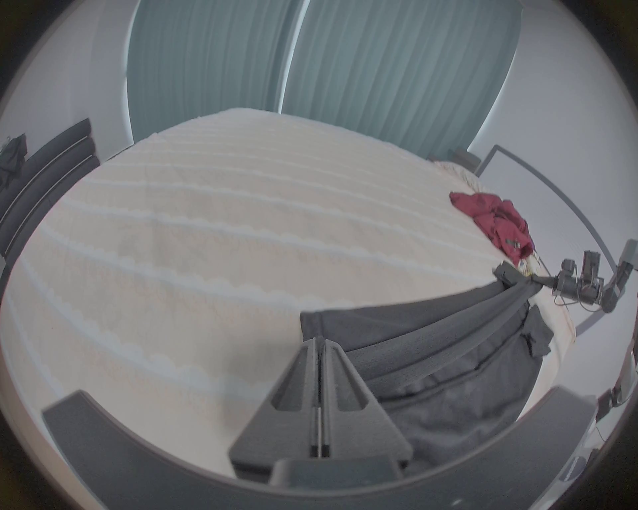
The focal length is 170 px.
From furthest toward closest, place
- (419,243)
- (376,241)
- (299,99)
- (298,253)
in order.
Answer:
(299,99)
(419,243)
(376,241)
(298,253)

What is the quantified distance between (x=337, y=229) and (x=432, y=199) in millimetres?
421

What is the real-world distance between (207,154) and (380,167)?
1.653 ft

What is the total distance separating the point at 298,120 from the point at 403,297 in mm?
1044

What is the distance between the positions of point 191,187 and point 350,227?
0.258 metres

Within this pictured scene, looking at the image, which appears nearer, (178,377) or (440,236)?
(178,377)

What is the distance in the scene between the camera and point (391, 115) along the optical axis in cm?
114.0

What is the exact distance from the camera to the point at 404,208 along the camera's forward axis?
35.1 centimetres

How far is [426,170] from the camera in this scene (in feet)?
2.568

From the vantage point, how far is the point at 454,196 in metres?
0.528

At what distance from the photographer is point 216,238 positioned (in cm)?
17.6

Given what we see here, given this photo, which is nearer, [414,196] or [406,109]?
[414,196]

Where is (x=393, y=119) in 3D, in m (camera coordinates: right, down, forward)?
(0.643, -1.153, 1.167)

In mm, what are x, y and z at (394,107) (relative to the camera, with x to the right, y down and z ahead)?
(631, -1222, 1089)

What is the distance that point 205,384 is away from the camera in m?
0.090

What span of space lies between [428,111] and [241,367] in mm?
1954

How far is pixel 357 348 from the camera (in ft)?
0.417

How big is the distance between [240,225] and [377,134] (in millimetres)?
1606

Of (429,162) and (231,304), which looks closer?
(231,304)

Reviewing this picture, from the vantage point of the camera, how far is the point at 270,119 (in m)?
0.700

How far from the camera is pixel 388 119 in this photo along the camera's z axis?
45.99 inches

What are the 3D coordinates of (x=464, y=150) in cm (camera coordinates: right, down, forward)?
(148.5, -105.3, 124.7)

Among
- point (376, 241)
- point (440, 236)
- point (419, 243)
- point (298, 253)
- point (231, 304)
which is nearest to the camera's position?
point (231, 304)
